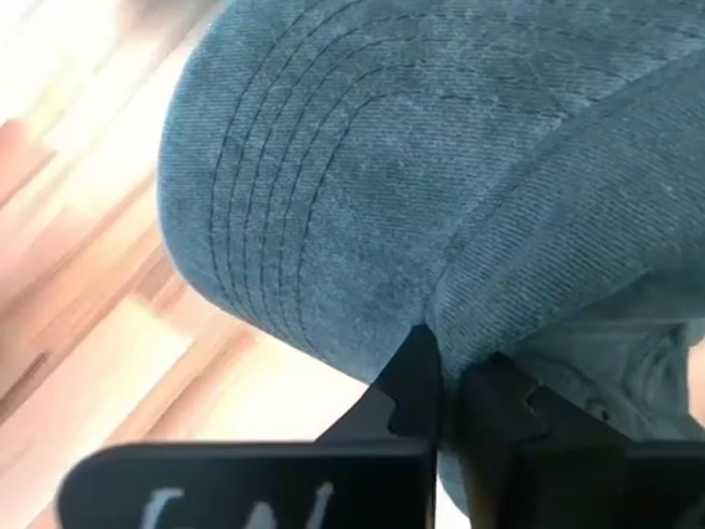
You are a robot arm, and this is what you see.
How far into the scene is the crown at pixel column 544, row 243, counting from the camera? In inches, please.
About 3.2 in
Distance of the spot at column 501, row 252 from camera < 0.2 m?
Yes
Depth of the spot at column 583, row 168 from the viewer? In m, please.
About 0.081 m
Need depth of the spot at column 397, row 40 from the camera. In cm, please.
About 9.8 cm
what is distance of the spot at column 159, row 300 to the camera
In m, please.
About 0.259 m
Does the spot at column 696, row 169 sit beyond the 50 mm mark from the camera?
Yes
